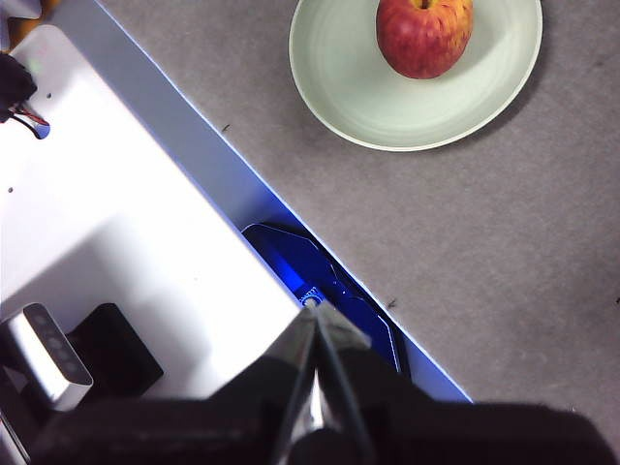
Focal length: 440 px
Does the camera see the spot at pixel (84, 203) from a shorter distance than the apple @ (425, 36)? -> no
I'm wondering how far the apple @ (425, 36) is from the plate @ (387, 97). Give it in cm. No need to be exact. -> 8cm
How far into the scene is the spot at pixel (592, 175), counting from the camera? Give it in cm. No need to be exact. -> 33cm
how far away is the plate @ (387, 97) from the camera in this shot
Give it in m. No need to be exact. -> 0.38m
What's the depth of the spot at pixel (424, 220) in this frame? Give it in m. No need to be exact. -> 0.36m
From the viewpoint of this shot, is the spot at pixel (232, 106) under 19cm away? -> no
